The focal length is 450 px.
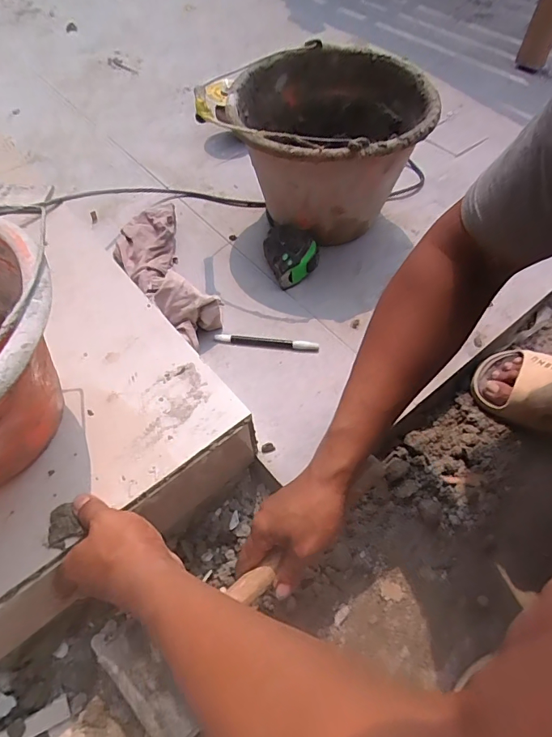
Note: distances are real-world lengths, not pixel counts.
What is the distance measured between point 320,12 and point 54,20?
27.81 inches

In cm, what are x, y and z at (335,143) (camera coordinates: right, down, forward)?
(7.2, -27.1, 54.5)

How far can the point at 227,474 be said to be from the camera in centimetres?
53.1

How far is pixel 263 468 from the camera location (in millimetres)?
540

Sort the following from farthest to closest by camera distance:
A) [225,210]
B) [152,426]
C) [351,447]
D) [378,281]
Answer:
[225,210]
[378,281]
[152,426]
[351,447]

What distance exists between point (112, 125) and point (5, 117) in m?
0.211

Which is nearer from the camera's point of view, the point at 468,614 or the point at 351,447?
the point at 351,447

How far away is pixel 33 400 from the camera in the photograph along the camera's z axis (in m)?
0.378

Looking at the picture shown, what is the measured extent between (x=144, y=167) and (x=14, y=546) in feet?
2.289

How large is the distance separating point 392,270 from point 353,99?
277 millimetres

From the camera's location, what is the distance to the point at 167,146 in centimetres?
88.7

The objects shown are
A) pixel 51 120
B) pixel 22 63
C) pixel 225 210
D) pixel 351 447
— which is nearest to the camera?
pixel 351 447

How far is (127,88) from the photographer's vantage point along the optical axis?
3.288 ft

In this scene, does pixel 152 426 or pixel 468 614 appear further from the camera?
pixel 468 614

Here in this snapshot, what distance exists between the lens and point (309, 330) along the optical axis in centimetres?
63.2

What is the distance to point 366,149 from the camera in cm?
55.0

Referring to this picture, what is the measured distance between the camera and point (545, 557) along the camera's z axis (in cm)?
54.0

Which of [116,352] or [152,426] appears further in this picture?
[116,352]

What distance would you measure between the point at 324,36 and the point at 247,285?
2.886ft

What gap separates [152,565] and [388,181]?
59.5 cm

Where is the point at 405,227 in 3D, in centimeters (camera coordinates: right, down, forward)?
(21.7, -23.4, 75.4)

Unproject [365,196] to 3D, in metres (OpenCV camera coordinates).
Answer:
(0.130, -0.249, 0.654)

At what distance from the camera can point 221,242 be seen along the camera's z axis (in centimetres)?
74.8
